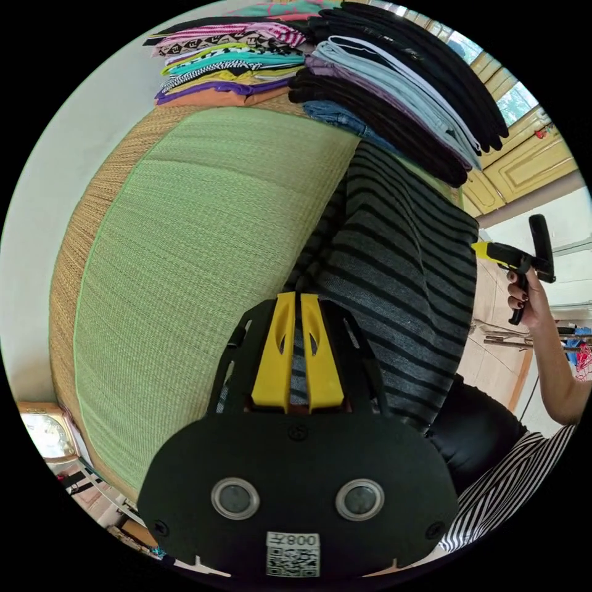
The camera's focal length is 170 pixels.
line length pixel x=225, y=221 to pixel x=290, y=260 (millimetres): 95
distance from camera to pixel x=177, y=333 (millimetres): 175
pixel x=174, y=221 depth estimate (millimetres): 180
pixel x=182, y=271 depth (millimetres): 179
